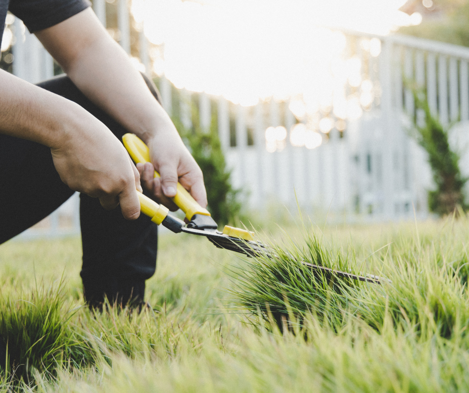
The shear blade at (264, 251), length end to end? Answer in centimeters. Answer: about 30.2 centimeters
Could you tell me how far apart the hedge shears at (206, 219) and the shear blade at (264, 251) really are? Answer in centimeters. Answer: about 15.2 centimeters
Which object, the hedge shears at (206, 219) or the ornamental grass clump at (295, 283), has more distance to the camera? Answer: the hedge shears
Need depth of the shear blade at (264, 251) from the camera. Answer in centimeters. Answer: about 74.4 centimeters
